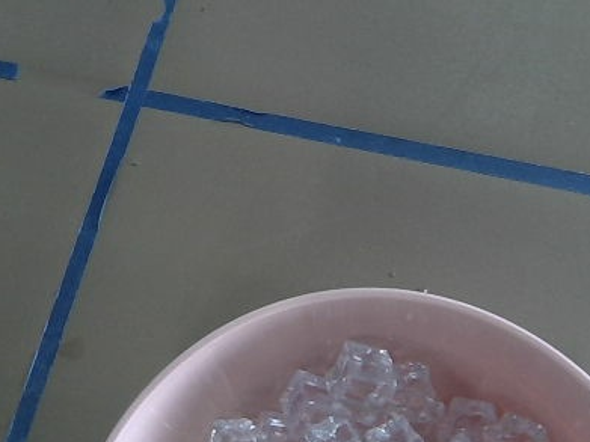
Of the spot at (47, 148) and the spot at (288, 421), the one with the larger depth is the spot at (47, 148).
The spot at (207, 12) lies at roughly 39 centimetres from the camera.
Of the spot at (572, 162) and the spot at (402, 297), the one with the larger depth is the spot at (572, 162).
The range from the camera to the spot at (59, 272) is 36 centimetres.
